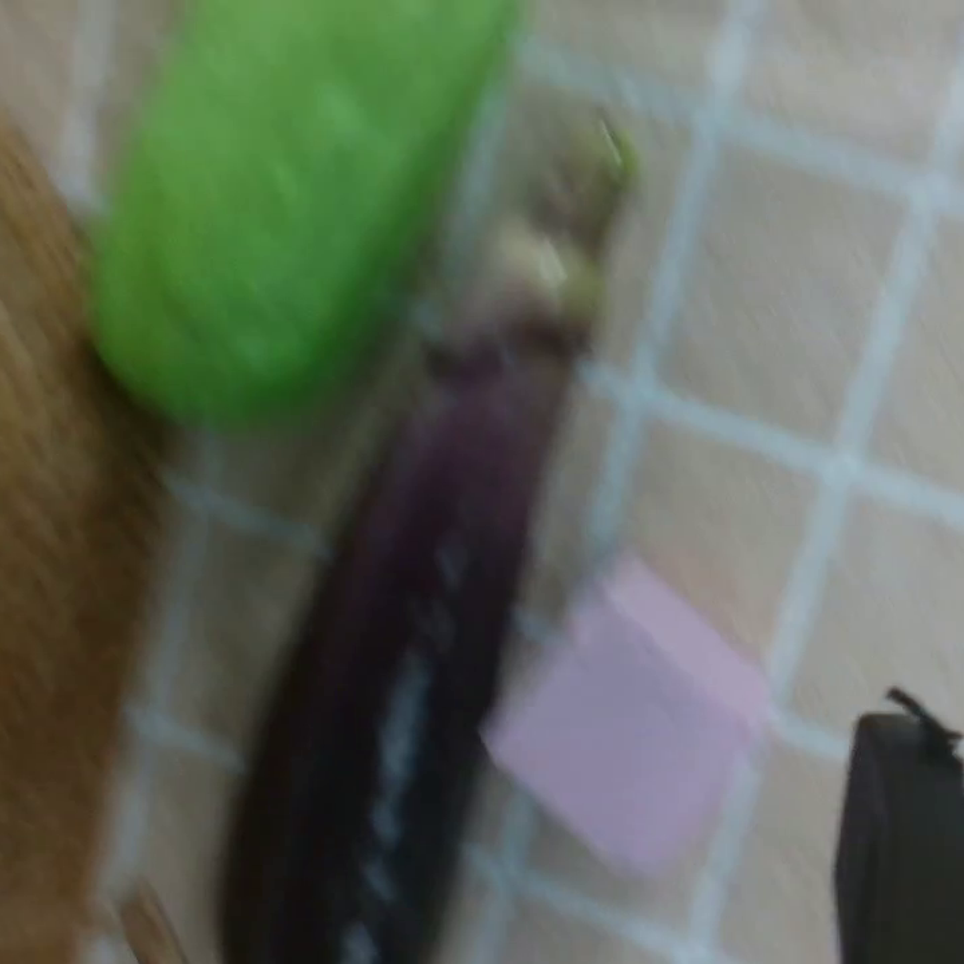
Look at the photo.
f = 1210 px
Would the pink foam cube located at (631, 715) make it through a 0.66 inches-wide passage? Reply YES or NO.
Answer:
NO
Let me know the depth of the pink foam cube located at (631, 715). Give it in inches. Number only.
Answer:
7.8
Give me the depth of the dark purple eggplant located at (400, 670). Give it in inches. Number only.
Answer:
7.7
